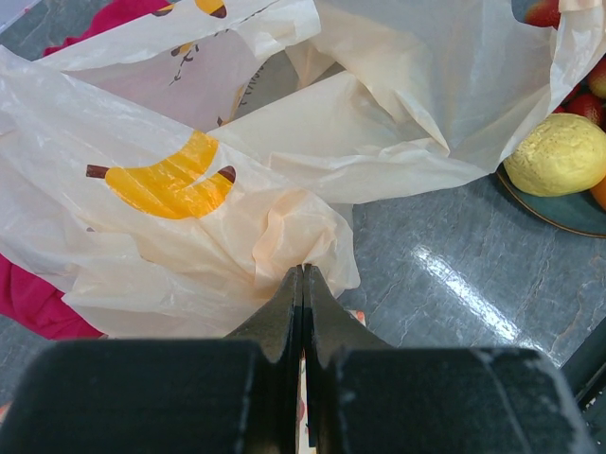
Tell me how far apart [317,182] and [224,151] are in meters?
0.048

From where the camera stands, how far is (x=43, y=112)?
0.468 ft

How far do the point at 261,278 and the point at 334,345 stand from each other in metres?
0.078

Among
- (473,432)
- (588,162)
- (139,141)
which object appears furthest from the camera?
(588,162)

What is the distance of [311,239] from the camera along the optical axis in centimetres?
15.3

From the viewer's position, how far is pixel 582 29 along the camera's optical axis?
201mm

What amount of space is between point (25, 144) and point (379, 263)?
0.294 m

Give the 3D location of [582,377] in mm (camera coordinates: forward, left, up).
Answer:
(340, -254, -139)

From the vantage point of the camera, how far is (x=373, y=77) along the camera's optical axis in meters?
0.258

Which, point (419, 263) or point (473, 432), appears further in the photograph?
point (419, 263)

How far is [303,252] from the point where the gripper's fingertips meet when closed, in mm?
9

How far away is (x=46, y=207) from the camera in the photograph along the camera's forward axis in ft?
0.521

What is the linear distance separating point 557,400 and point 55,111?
17.5 centimetres

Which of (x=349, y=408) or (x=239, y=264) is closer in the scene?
(x=349, y=408)

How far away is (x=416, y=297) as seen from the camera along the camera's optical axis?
35.7cm

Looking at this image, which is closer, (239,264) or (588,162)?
(239,264)

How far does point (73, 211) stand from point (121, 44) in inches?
2.98

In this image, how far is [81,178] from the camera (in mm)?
148

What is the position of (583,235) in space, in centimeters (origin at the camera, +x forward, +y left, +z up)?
(33.1, -24.8, -0.6)

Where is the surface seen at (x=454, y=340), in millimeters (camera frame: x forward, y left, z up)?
(348, -138, -105)

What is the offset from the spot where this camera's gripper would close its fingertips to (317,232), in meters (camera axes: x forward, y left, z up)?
(0.003, -0.006, 0.017)

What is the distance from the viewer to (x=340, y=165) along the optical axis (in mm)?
178

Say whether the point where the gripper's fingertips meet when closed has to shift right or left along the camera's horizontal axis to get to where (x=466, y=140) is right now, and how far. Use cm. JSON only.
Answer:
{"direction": "right", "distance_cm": 11.5}

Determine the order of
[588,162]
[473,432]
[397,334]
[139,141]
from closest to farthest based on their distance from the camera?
[473,432]
[139,141]
[588,162]
[397,334]

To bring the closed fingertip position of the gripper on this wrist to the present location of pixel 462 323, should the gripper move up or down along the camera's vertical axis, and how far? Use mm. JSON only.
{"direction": "down", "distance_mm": 72}

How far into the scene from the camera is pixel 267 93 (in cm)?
40.2

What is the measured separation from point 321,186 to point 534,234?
0.284m
